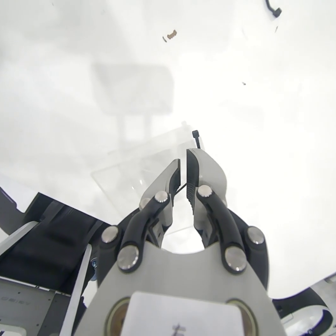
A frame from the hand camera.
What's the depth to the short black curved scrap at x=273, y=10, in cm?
9.7

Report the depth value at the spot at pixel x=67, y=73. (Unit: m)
0.124

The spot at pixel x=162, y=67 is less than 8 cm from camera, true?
No

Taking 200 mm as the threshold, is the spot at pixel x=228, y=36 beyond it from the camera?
No

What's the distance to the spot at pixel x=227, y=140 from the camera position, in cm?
15.0

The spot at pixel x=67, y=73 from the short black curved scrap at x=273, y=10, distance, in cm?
17.8

